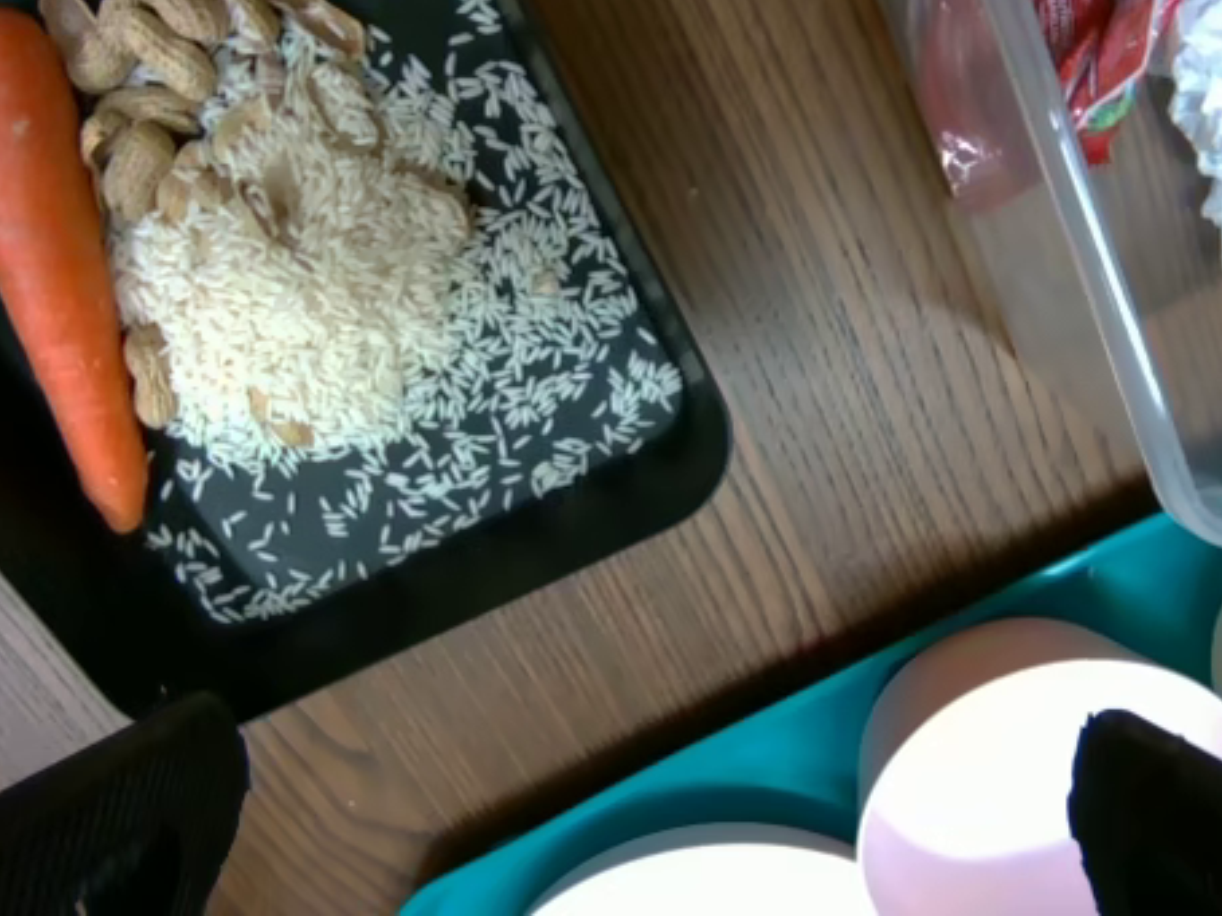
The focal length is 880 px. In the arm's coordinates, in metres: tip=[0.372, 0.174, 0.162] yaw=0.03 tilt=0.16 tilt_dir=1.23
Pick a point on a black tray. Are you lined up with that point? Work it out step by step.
Black tray: at (602, 460)
Spot straight below the gripper: (625, 378)
Offset right in the picture ≈ -0.007 m
Offset up in the picture ≈ -0.025 m
Picture right, in the arm's axes = (cos(yaw), sin(yaw)) = (cos(0.03), sin(0.03)) = (1.000, 0.030)
Picture up, in the arm's axes = (-sin(yaw), cos(yaw)) = (-0.030, 1.000)
Move = offset right × picture right + offset up × picture up = -0.007 × (1.000, 0.030) + (-0.025) × (-0.030, 1.000) = (-0.006, -0.025) m
Target = tip + move = (0.372, 0.174) + (-0.006, -0.025) = (0.366, 0.149) m
Distance to move = √((-0.006)² + (-0.025)²) = 0.026 m
Lined up (within 0.02 m)? 0.026 ≥ 0.02, so no
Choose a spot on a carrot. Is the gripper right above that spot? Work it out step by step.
Carrot: at (41, 245)
Spot straight below the gripper: (625, 378)
Offset right in the picture ≈ -0.143 m
Offset up in the picture ≈ 0.040 m
Picture right, in the arm's axes = (cos(yaw), sin(yaw)) = (cos(0.03), sin(0.03)) = (1.000, 0.030)
Picture up, in the arm's axes = (-sin(yaw), cos(yaw)) = (-0.030, 1.000)
Move = offset right × picture right + offset up × picture up = -0.143 × (1.000, 0.030) + 0.040 × (-0.030, 1.000) = (-0.144, 0.036) m
Target = tip + move = (0.372, 0.174) + (-0.144, 0.036) = (0.228, 0.210) m
Distance to move = √((-0.144)² + 0.036²) = 0.148 m
Lined up (within 0.02 m)? 0.148 ≥ 0.02, so no
